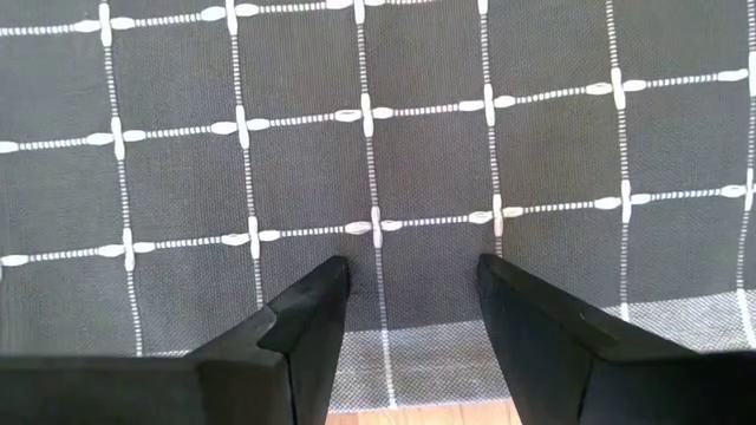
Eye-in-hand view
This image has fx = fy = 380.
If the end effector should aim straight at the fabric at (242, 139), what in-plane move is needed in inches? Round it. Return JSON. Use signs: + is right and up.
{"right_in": -2, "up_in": 1}
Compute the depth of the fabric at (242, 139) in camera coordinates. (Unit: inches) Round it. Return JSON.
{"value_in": 4}
